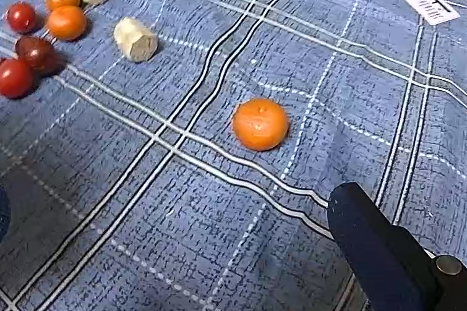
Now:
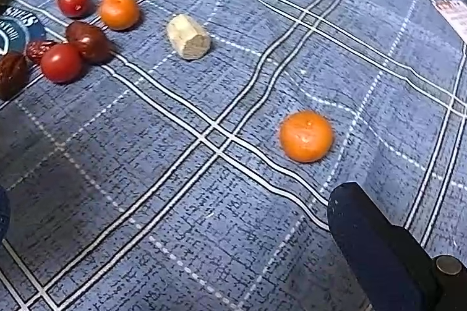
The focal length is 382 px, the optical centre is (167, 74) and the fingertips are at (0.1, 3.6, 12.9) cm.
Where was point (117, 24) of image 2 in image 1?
[65, 35]
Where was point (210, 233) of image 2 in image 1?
[172, 231]
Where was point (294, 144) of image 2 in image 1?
[247, 132]
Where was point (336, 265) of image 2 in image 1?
[306, 251]
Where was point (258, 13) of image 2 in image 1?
[204, 9]
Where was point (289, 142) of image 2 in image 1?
[243, 131]
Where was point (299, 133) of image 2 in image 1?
[251, 121]
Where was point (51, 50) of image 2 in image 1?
[1, 67]
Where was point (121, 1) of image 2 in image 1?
[67, 12]
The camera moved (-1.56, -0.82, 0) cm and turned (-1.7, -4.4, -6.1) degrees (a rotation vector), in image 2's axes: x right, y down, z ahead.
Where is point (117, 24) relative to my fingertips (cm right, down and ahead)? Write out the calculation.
Same point in image 1: (65, 35)
Lens distortion: too large to triangulate
Estimated depth ≈ 32.4 cm
Right of the camera = (x − centre x) × depth / focal length = (117 − 167) × 32.4 / 382 = -4.2 cm
Down from the camera = (y − centre y) × depth / focal length = (24 − 74) × 32.4 / 382 = -4.2 cm
Offset = (right, down, depth) − fingertips = (-4.2, -4.2, 32.4) − (0.1, 3.6, 12.9) = (-4.3, -7.8, 19.5) cm
Is that point where the fingertips would close? no
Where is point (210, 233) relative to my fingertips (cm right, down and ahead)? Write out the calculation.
Same point in image 1: (172, 231)
Lens distortion: too large to triangulate
Estimated depth ≈ 20.6 cm
Right of the camera ≈ 2.5 cm
Down from the camera ≈ 9.2 cm
Offset = (right, down, depth) − fingertips = (2.5, 9.2, 20.6) − (0.1, 3.6, 12.9) = (2.4, 5.6, 7.7) cm
Is that point where the fingertips would close? no
